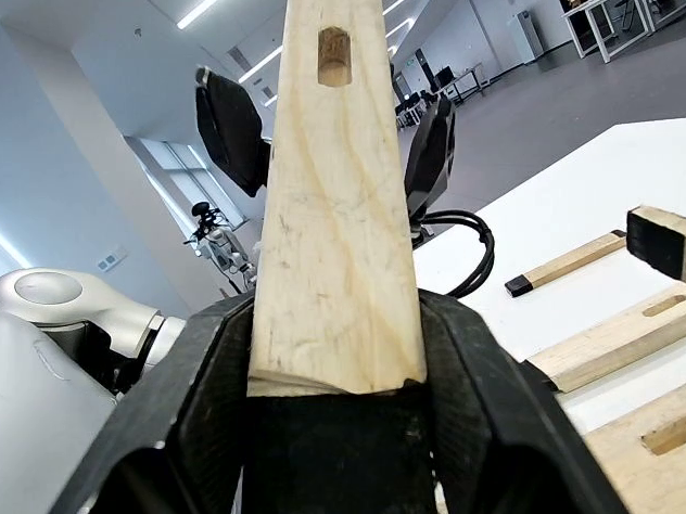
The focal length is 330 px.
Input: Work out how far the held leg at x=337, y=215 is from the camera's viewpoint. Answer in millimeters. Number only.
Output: 84
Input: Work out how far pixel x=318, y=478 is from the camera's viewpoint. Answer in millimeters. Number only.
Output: 63
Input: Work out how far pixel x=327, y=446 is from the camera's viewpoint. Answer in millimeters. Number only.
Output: 65
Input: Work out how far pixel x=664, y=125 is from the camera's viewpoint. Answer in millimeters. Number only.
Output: 545
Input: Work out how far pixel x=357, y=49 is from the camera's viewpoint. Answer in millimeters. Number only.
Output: 103
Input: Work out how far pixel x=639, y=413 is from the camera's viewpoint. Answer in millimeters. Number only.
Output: 206
